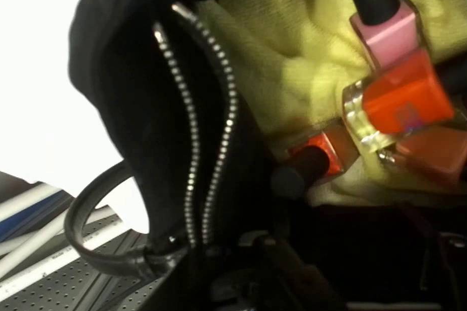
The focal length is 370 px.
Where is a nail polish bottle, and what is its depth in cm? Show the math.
Location: (384, 18)
Opposite edges: (354, 29), (416, 23)
Span in pixels = √((416 - 354)² + (29 - 23)²) = 62 px
True span ≈ 2.7 cm
Distance = focal length × true span / span in pixels = 370 × 2.7 / 62 = 16.1 cm
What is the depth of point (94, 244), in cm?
78.7
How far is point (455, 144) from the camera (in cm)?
17.7
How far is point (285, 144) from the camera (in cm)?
20.6
